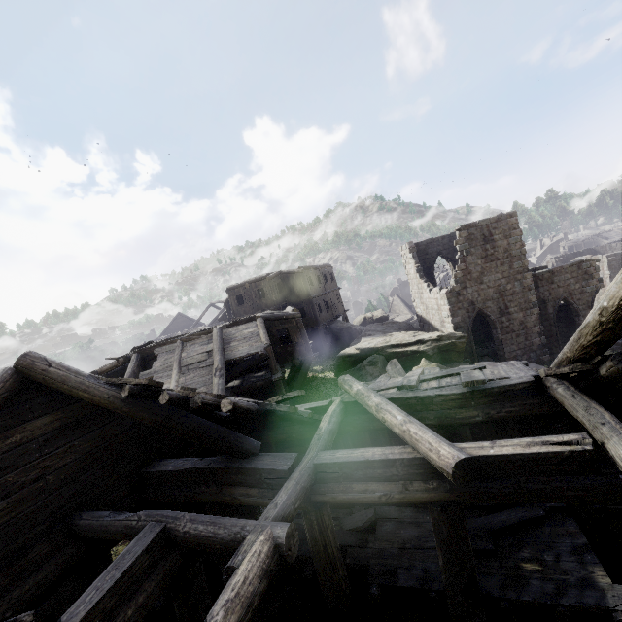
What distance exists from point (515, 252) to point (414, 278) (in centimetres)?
697

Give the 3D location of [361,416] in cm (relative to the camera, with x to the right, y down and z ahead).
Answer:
(126, 266, 785)

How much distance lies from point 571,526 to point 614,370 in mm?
4309

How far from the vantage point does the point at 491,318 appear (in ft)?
68.6

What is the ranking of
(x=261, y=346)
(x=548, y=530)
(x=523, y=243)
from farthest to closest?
(x=523, y=243) → (x=261, y=346) → (x=548, y=530)

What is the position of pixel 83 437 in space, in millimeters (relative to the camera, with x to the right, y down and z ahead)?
(-4723, 2628, 6445)

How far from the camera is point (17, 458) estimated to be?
5477mm

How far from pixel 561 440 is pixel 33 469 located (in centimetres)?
875

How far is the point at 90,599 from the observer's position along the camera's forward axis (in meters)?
3.90

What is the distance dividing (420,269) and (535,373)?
60.4 feet

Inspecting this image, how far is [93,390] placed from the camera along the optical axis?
5.78m

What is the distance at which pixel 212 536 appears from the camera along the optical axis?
4.49 m

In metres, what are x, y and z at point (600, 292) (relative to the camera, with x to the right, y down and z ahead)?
(28.27, -1.85, 30.41)

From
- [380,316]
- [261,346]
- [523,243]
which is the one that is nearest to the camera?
[261,346]

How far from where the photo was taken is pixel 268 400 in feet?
19.6

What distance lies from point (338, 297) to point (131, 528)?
3190 cm

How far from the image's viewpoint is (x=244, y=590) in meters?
3.45

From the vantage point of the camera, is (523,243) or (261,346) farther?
(523,243)

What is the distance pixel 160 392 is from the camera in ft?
19.9

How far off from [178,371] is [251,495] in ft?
35.0

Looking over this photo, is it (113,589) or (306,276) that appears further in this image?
(306,276)

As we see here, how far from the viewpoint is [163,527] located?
4871 millimetres

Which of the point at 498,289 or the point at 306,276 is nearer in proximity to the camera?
the point at 498,289
